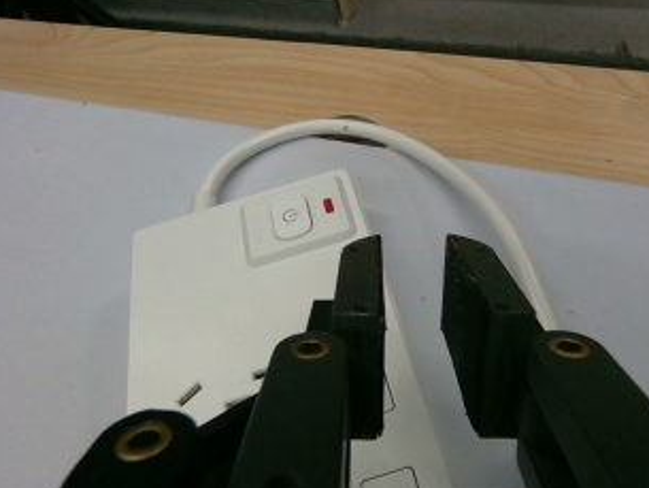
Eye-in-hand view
What's the distance to the surface at x=398, y=173 from the camera position (cm)? Number only.
Answer:
20.0
What's the distance to the surface at x=428, y=420 from the camera position (cm)? Number only.
Answer:
11.8
What's the distance to the surface at x=494, y=41 from the camera position (cm)? Number only.
Answer:
121.8
What's the distance to the surface at x=7, y=350 from the camera position (cm)? Number only.
Answer:
19.3
What's the distance to the surface at x=286, y=84 from the camera position (cm)? Number only.
Answer:
28.5
What's the distance to the surface at x=5, y=69 from the camera position (cm)? Number only.
Answer:
36.0
How far from the camera would you say the surface at x=167, y=369 is (cm)? Number only.
Answer:
14.4
